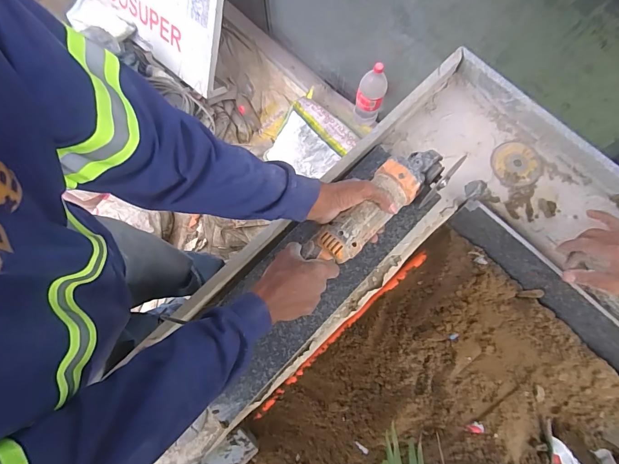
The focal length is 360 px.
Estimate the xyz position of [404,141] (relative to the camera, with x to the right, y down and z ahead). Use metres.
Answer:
(0.178, -0.168, 0.687)

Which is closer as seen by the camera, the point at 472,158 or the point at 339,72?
the point at 472,158

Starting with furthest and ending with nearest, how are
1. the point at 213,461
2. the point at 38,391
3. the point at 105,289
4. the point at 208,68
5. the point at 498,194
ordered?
the point at 208,68 > the point at 498,194 > the point at 213,461 > the point at 105,289 > the point at 38,391

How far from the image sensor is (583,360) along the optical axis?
2.074 ft

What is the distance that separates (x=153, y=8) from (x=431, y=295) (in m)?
1.541

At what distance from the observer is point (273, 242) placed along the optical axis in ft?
2.012

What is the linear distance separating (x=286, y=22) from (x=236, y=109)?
407mm

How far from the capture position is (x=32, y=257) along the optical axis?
0.881 feet

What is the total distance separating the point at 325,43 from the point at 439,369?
137.7 centimetres

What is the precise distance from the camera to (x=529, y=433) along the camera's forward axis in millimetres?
631

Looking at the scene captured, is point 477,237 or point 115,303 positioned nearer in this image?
point 115,303

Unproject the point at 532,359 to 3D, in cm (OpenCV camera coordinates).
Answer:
(40.6, 23.4, 66.2)

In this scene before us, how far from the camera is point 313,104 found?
1384 millimetres

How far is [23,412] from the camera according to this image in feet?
0.841

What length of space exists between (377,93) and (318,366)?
0.937m

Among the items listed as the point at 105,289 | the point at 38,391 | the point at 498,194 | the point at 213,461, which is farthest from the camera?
the point at 498,194

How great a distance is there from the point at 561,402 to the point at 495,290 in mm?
230

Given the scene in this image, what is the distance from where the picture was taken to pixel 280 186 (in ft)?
1.559

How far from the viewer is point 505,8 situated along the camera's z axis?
1588 millimetres

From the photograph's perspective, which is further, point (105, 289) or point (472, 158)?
point (472, 158)

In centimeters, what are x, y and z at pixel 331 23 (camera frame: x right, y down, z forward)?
(8.7, -82.4, 145.8)

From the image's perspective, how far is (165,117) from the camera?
37.7 cm

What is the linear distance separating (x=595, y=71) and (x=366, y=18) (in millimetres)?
977
